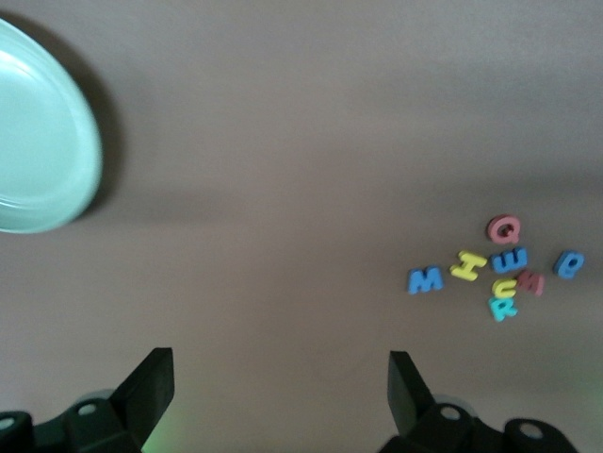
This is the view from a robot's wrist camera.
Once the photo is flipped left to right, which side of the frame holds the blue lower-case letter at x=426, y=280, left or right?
left
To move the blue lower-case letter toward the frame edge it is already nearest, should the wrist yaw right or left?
left
